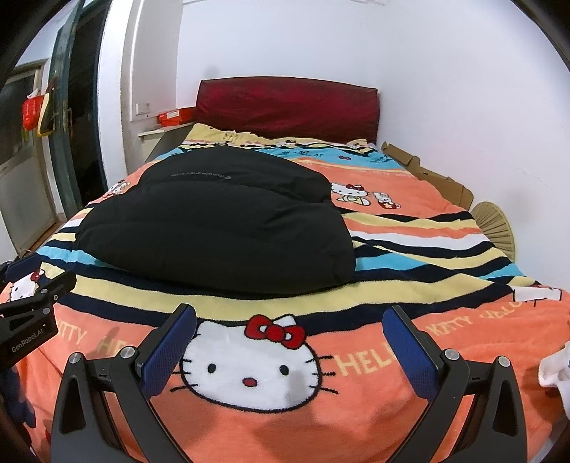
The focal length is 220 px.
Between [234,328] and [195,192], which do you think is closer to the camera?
[234,328]

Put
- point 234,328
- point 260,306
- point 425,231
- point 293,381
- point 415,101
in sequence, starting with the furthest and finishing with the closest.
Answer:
1. point 415,101
2. point 425,231
3. point 260,306
4. point 234,328
5. point 293,381

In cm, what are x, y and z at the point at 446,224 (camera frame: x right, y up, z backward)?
(46.7, 5.6, -53.1)

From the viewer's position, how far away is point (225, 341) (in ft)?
0.75

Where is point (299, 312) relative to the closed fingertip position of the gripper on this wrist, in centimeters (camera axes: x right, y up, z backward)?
(1.3, -5.7, -15.5)

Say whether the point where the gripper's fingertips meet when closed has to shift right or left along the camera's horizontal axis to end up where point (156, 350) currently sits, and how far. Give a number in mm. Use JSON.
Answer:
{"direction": "left", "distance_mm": 52}

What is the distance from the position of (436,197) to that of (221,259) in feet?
2.67

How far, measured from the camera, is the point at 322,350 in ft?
0.72

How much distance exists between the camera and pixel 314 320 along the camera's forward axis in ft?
0.89

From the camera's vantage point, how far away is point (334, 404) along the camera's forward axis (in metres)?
0.16

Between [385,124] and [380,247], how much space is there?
1.42 meters

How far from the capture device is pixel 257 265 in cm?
28.9

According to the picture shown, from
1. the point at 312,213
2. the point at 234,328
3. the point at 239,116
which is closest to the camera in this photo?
the point at 234,328

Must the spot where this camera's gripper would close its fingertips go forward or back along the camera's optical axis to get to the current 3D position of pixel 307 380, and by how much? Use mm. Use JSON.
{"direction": "forward", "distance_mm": 56}

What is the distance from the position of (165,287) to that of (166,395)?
0.19m

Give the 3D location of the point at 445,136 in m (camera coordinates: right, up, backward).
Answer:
(0.720, 0.495, -0.734)

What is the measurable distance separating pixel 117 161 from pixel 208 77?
1.02m

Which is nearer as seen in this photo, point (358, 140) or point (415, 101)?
point (415, 101)

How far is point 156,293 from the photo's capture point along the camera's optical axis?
288 mm

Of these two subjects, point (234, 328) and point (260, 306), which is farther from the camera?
point (260, 306)

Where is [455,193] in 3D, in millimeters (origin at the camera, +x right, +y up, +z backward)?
(685, 204, -700)

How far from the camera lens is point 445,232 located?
50.3 centimetres

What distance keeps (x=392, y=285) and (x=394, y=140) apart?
1348mm

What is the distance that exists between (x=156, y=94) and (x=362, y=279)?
1.88 m

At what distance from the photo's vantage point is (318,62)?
4.255 feet

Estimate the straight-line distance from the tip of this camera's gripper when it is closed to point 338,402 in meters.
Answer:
0.12

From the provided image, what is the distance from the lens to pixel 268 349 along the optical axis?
0.730ft
